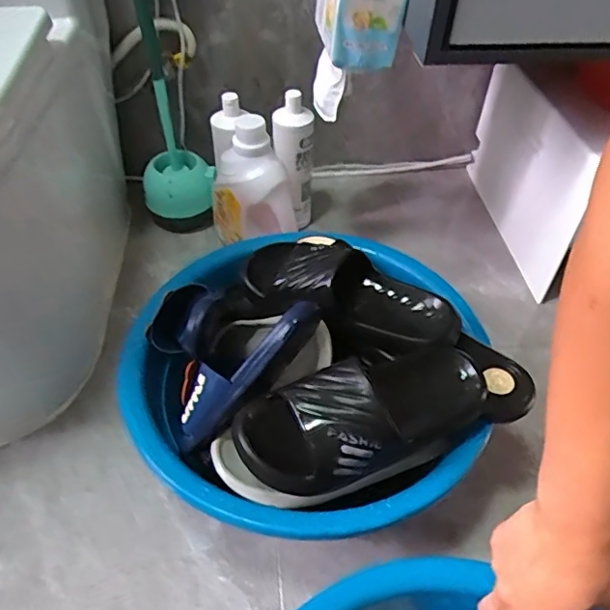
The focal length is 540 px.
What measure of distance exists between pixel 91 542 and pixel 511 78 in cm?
98.3

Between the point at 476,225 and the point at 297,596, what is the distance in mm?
892

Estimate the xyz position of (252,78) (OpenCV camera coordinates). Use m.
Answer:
(-0.107, -0.459, 1.103)

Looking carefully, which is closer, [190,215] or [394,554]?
[394,554]

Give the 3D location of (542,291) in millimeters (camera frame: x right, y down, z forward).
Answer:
(417, -23, 954)

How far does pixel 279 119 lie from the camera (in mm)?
956

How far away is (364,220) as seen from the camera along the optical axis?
1.183m

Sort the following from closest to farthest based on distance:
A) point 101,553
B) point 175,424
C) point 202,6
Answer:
1. point 101,553
2. point 175,424
3. point 202,6

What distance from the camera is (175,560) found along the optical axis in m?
0.666

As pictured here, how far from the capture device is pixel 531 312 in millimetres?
964

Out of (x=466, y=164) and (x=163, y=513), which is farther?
(x=466, y=164)

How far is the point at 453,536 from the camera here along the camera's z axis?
0.695 m

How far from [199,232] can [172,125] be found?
22.4 cm

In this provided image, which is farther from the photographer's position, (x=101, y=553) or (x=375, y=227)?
(x=375, y=227)

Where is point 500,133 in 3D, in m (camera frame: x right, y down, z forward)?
(0.385, -0.338, 1.072)

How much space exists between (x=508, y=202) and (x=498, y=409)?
1.884 ft

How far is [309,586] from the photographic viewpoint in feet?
2.159

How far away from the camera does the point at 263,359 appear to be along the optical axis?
55.5 cm

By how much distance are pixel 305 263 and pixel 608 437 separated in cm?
41.0

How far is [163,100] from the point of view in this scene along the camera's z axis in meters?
1.043

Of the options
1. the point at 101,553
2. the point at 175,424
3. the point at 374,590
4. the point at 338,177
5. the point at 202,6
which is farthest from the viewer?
the point at 338,177

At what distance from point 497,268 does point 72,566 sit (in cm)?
82.6

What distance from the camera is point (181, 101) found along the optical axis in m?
1.095
